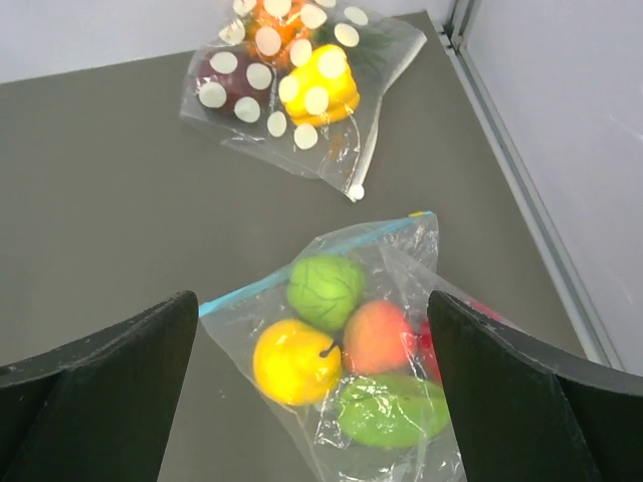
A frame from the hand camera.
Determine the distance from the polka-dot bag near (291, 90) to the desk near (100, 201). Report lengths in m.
0.255 m
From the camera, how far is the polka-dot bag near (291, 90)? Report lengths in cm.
44.7 cm
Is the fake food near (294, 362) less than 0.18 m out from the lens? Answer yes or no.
no
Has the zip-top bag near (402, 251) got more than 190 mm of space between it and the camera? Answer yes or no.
yes
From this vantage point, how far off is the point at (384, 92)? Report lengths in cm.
47.0 cm
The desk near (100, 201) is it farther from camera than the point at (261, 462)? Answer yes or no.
yes
